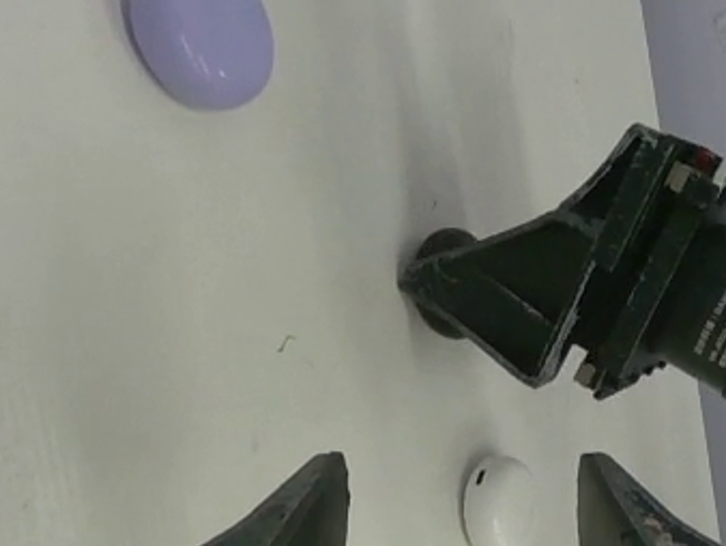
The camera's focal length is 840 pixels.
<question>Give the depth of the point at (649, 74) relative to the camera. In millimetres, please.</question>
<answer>713 millimetres</answer>
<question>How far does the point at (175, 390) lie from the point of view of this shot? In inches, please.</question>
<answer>10.0 inches</answer>
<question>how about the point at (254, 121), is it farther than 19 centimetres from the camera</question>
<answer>yes</answer>
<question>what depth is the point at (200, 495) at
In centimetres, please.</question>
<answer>25.3 centimetres</answer>
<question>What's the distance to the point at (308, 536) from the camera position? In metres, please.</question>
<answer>0.107 metres</answer>
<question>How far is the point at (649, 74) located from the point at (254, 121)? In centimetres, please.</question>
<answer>51.2 centimetres</answer>
